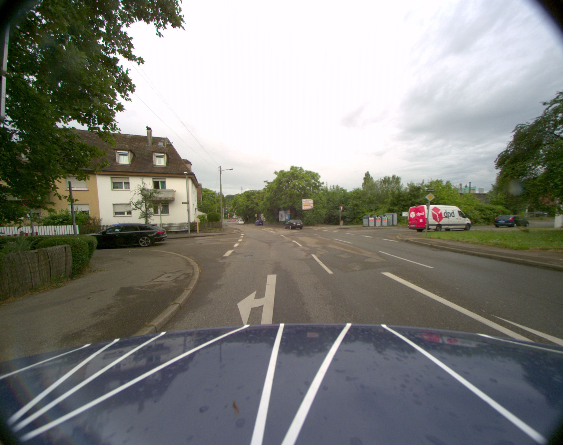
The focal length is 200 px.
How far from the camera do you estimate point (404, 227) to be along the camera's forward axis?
27.3 metres

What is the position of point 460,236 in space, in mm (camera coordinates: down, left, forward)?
(781, -11907, 13203)

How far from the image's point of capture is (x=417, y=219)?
1893cm

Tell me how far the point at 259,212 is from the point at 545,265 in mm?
70403

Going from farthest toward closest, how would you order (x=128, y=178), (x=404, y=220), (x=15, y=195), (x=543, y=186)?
(x=404, y=220) > (x=128, y=178) > (x=543, y=186) > (x=15, y=195)

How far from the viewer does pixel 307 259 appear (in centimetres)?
816

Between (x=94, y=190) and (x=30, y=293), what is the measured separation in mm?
22591

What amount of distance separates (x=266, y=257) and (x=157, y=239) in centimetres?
821

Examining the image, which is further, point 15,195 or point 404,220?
point 404,220

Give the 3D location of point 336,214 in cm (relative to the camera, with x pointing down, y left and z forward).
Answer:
(-202, -1049, 3882)

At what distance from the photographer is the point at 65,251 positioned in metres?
4.86

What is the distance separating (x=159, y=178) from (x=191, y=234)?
8.44 metres

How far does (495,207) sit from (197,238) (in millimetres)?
45967

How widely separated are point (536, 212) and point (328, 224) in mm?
33251

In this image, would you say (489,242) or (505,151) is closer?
(489,242)

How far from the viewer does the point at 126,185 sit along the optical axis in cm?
2194

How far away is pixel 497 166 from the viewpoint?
39.3 ft

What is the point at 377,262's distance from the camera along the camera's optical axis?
7.56 metres

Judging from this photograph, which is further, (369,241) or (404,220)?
(404,220)

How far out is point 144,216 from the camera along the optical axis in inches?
878

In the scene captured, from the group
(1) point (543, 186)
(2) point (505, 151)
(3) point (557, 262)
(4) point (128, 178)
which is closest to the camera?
(3) point (557, 262)

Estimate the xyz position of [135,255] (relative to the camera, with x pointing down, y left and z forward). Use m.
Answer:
(1.45, 6.98, 9.36)

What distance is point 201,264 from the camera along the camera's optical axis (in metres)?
7.83
